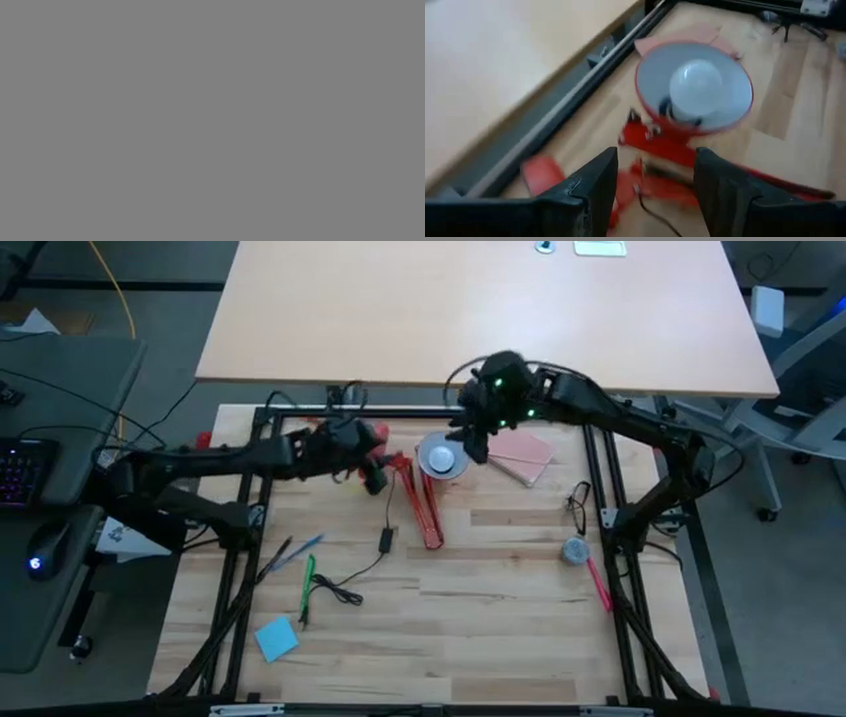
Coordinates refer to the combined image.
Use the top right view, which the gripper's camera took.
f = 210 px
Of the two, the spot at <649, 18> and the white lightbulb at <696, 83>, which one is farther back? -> The spot at <649, 18>
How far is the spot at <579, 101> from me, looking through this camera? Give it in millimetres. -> 381 millimetres
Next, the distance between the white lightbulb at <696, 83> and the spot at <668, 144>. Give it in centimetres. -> 8.1 centimetres
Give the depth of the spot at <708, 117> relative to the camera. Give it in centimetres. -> 20.6 centimetres
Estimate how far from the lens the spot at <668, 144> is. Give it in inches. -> 10.1 inches
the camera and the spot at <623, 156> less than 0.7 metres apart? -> Yes
